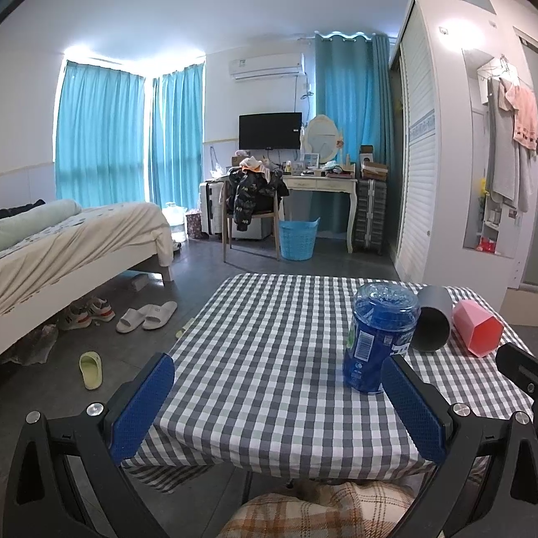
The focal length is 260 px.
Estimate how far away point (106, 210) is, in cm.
135.5
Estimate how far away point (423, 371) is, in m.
0.28
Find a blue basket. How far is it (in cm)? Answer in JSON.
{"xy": [296, 234], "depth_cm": 210.1}
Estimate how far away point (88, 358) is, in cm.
90.4
